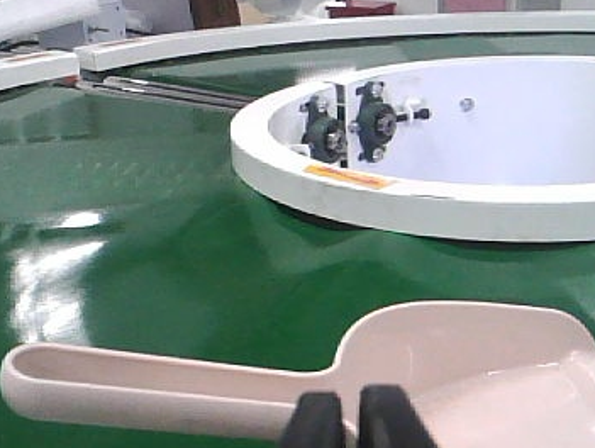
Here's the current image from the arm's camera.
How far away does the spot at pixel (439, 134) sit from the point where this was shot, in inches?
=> It's roughly 45.5 inches from the lens.
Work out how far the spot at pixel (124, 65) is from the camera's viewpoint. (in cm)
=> The camera is 143.7 centimetres from the spot at pixel (124, 65).
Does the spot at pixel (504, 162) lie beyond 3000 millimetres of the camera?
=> nope
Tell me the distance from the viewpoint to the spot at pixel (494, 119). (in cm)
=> It's roughly 116.0 centimetres from the lens.
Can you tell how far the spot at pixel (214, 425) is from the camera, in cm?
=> I'd say 31.0 centimetres.
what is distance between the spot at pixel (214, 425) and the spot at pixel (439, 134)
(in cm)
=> About 89.7 centimetres apart.
